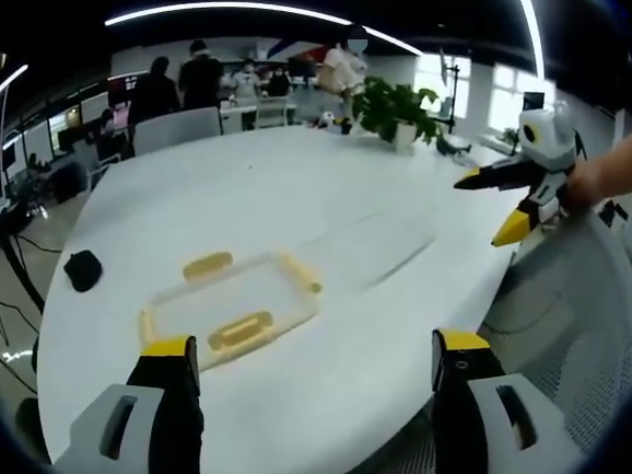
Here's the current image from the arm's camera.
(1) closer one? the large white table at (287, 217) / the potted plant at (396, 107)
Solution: the large white table
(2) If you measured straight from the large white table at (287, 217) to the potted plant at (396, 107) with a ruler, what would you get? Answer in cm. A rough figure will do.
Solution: roughly 62 cm
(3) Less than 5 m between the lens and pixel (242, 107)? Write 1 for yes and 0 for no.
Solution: 1
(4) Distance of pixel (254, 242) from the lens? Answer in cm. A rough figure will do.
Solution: roughly 32 cm
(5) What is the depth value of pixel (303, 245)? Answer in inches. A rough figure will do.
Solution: roughly 13 in
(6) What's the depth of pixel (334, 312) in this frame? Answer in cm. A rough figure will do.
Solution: roughly 23 cm
